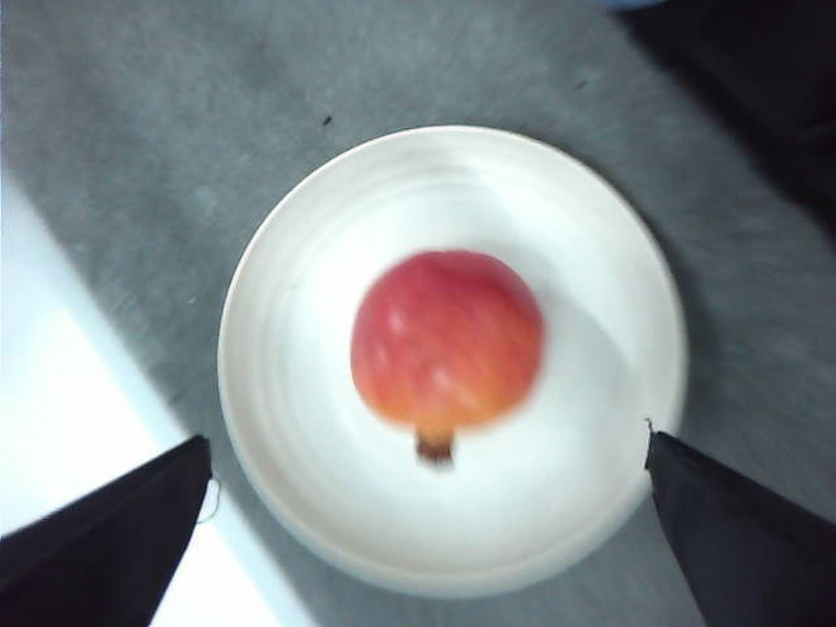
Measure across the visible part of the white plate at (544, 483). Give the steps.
Physical size: about 20.2 cm
Edges: (218, 361), (686, 361)
Size in pixels = 686 - 218 = 468 px
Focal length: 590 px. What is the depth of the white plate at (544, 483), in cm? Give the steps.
Distance from the camera = focal length * physical size / size in pixels = 590 * 20.2 / 468 = 25.5 cm
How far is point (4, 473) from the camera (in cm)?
31.3
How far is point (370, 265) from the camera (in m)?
0.28
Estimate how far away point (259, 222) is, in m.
0.30
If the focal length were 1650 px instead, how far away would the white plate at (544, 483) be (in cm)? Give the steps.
Distance from the camera = focal length * physical size / size in pixels = 1650 * 20.2 / 468 = 71.2 cm
